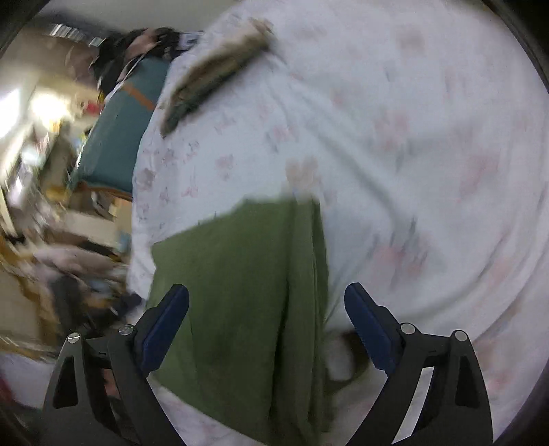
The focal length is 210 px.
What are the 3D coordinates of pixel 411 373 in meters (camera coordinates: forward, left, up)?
(0.044, -0.047, -0.047)

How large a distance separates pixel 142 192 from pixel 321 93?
0.481m

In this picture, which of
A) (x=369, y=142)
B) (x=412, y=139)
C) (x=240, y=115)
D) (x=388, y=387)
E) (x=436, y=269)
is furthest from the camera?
(x=240, y=115)

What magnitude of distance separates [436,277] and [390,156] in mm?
105

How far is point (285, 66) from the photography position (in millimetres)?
267

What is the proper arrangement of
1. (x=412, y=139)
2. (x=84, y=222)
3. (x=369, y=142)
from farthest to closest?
(x=84, y=222), (x=369, y=142), (x=412, y=139)

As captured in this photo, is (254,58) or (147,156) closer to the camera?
(254,58)

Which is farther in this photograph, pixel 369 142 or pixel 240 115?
pixel 240 115

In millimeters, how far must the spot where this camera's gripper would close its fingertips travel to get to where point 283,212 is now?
80

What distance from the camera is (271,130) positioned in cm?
25.8

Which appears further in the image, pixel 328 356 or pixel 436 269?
pixel 328 356

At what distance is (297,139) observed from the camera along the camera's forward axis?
227 millimetres

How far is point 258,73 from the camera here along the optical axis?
30.5 centimetres

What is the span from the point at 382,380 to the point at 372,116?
0.769ft

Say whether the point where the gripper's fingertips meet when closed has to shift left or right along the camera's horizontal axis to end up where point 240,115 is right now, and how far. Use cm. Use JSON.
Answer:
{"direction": "left", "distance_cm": 4.3}

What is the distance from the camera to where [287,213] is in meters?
0.188

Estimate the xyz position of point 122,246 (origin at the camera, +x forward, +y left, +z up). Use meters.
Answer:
(1.830, 1.492, -0.194)

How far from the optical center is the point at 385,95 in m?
0.159

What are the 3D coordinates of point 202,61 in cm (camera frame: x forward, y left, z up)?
(30.1, 12.3, 32.1)

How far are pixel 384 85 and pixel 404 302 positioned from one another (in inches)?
8.27

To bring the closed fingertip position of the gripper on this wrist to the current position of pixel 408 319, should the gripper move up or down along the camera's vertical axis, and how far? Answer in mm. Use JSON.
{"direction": "down", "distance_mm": 31}

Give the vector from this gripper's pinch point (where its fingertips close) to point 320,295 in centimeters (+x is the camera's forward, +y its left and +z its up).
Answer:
(3.4, -4.4, -1.9)

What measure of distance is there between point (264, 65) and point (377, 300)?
397mm

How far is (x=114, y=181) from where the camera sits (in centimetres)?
46.5

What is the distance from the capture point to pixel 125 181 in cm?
49.4

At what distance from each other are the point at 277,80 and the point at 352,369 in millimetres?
376

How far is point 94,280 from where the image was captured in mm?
1097
